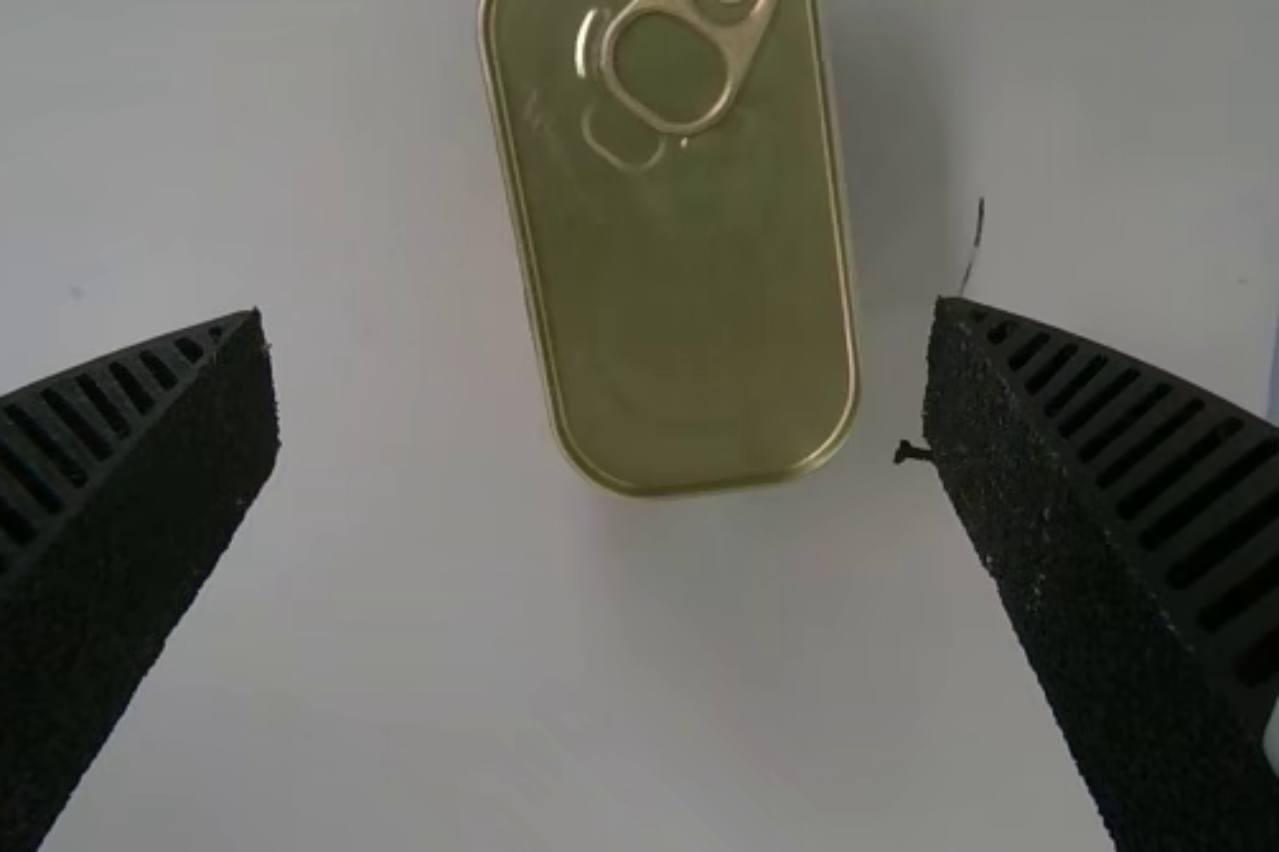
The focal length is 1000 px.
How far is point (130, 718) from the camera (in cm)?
25.4
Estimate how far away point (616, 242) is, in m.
0.179
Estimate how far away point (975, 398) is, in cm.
11.2
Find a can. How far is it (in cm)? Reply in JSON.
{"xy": [654, 67], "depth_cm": 17.2}
